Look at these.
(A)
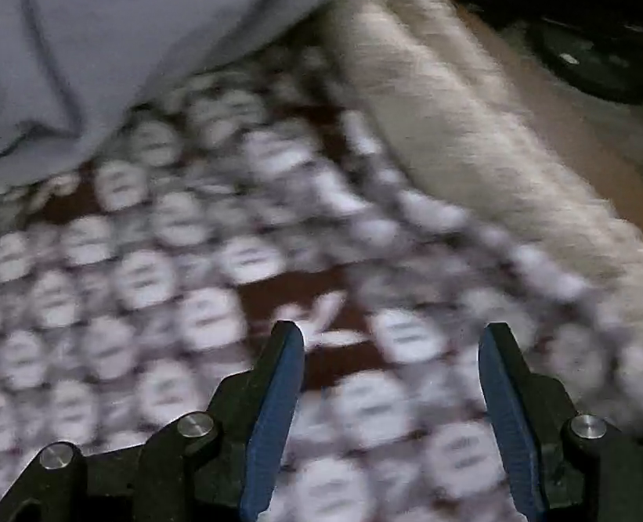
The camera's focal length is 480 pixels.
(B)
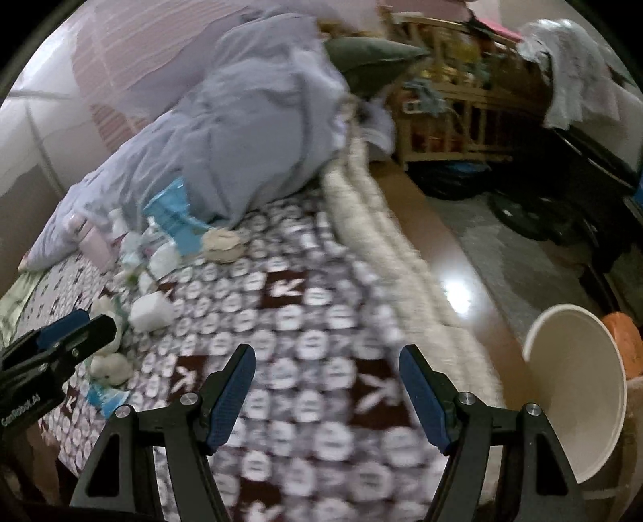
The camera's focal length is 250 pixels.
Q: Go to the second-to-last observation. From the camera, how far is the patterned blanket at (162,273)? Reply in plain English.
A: Somewhere near 8.2 in.
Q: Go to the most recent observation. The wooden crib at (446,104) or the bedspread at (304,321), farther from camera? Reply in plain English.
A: I'd go with the wooden crib.
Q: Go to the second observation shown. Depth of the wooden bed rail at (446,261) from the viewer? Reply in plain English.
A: That's 9.0 in.
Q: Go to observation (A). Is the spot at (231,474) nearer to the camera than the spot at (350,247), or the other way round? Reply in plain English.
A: The spot at (231,474) is the nearer one.
